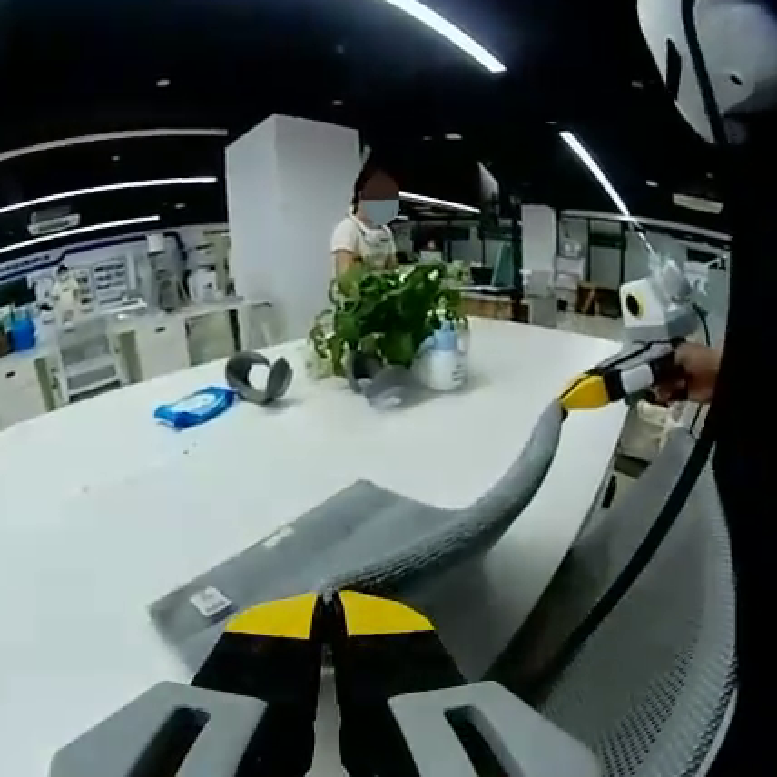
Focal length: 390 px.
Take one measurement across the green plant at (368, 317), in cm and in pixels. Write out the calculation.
Physical size ≈ 37.6 cm
Edges: (314, 325), (460, 306)
Apparent size = √((460 - 314)² + (325 - 306)²) = 147 px
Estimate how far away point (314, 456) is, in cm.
63.0
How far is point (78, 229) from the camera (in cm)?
482.3
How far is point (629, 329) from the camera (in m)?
0.32
